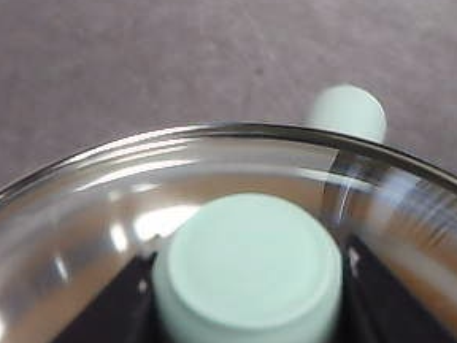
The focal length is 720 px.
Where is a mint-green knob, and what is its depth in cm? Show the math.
Pixel: (246, 278)
Opposite edges: (154, 289), (340, 289)
Size in the image = 340 − 154 = 186 px
True size ≈ 2.6 cm
Distance from the camera = focal length × true size / size in the image = 720 × 2.6 / 186 = 10.1 cm
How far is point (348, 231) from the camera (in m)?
0.182
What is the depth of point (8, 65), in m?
0.523
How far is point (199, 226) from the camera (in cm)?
11.7
